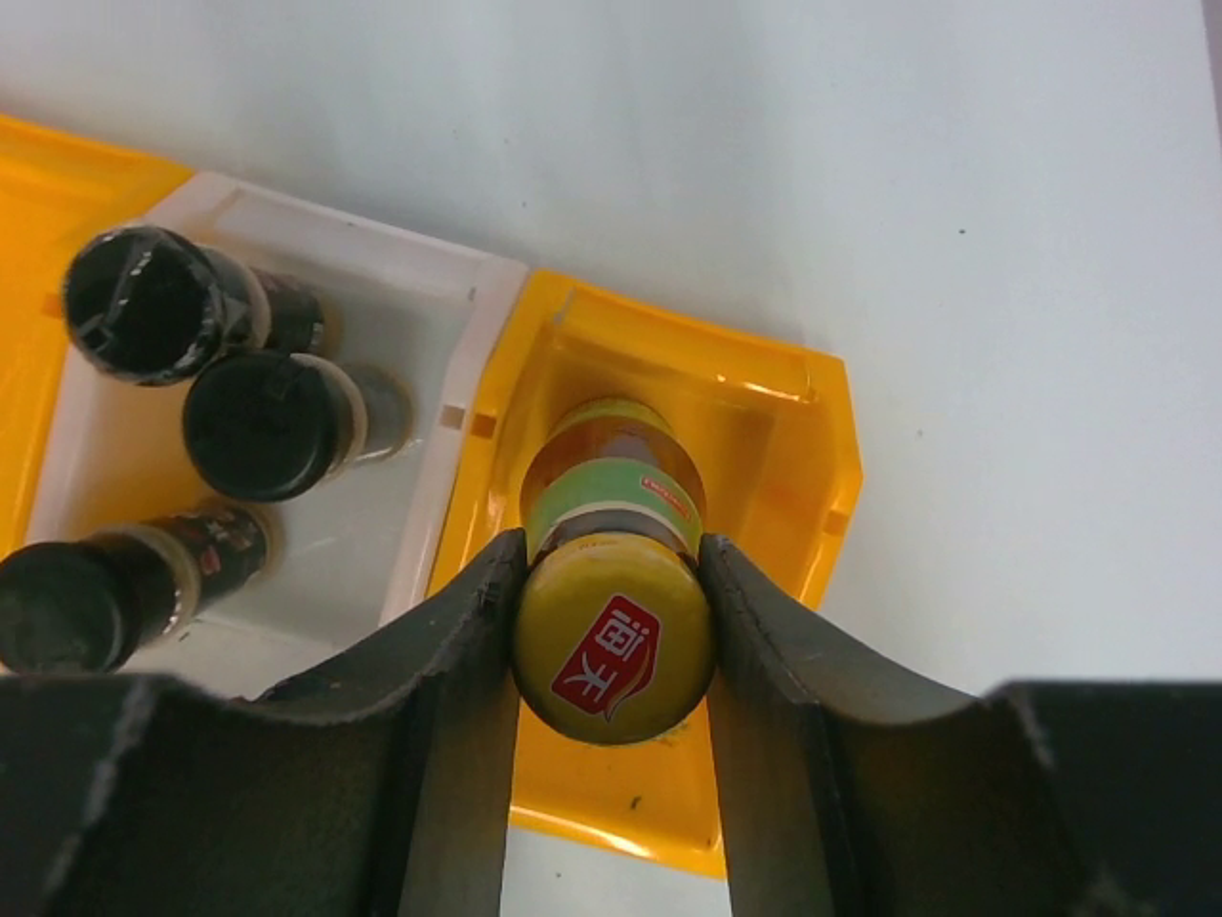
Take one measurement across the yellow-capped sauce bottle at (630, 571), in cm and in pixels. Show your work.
Actual size: about 2.5 cm
Edges: (533, 571), (692, 571)
Apparent size = 692 - 533 = 159 px
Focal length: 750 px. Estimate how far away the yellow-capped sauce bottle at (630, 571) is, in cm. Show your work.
Depth = focal length * actual size / apparent size = 750 * 2.5 / 159 = 11.8 cm
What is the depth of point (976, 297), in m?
0.305
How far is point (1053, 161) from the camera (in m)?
0.301
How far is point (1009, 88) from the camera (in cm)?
29.8
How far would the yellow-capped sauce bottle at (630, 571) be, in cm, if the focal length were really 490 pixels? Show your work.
Depth = focal length * actual size / apparent size = 490 * 2.5 / 159 = 7.7 cm
